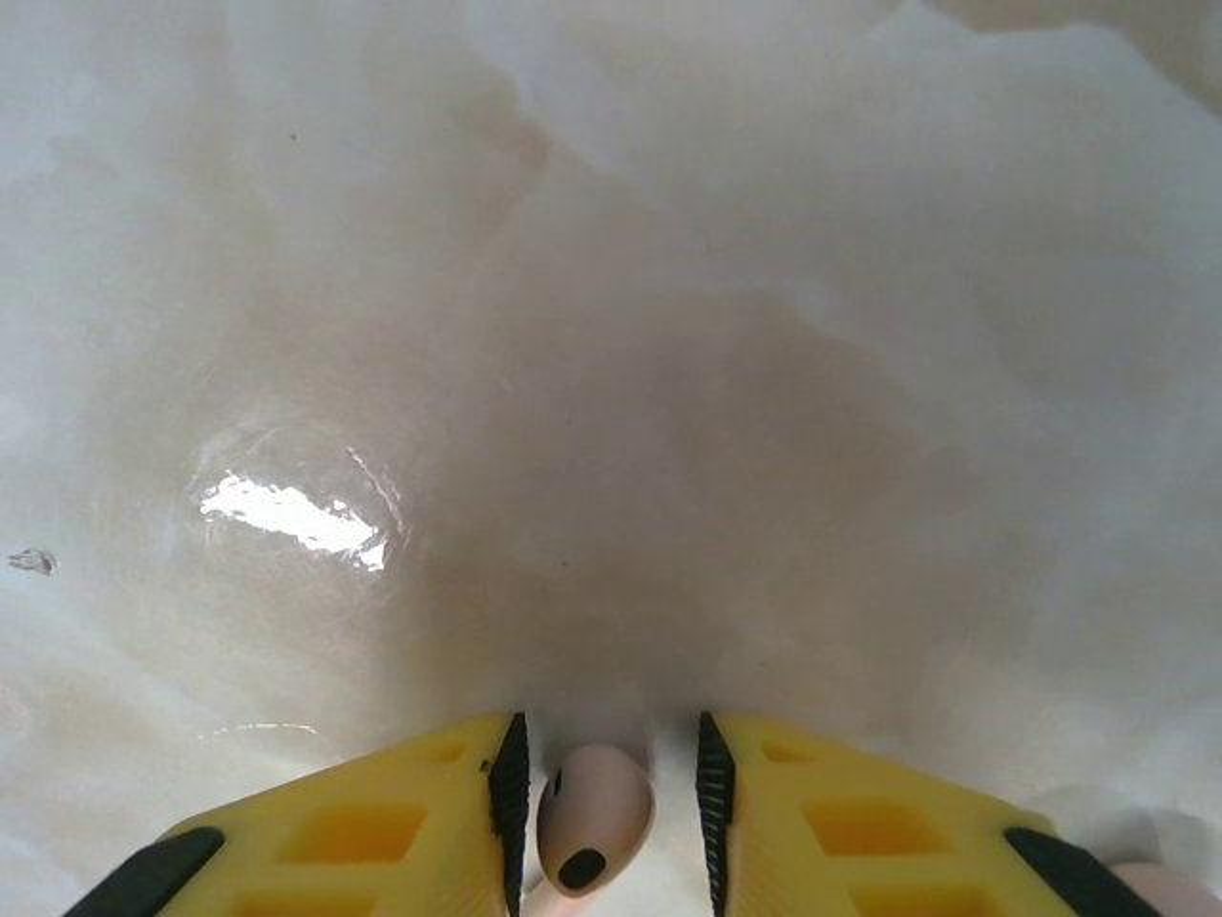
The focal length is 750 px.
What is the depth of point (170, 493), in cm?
8.4
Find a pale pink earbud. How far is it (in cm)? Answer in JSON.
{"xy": [594, 812], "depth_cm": 8.5}
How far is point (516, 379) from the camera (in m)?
0.08
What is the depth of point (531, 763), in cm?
9.4
